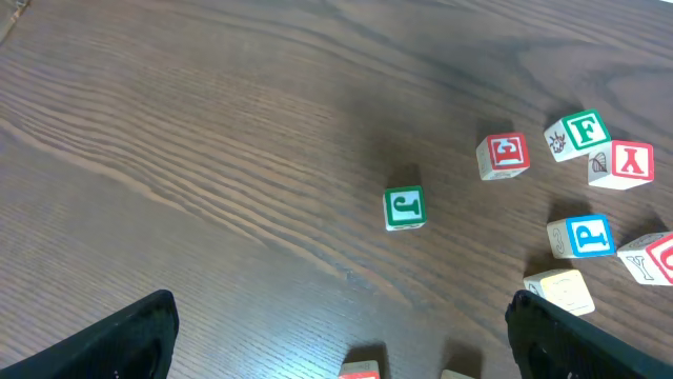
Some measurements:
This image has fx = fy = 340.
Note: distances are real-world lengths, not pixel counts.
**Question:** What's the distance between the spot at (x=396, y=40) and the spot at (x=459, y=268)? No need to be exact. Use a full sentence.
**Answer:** The vector from the spot at (x=396, y=40) to the spot at (x=459, y=268) has a length of 22 centimetres.

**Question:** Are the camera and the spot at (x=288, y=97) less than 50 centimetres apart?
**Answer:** Yes

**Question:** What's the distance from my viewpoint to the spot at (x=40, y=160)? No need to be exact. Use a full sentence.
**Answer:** The spot at (x=40, y=160) has a depth from the camera of 34 centimetres.

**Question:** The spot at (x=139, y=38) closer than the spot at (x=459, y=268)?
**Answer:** No

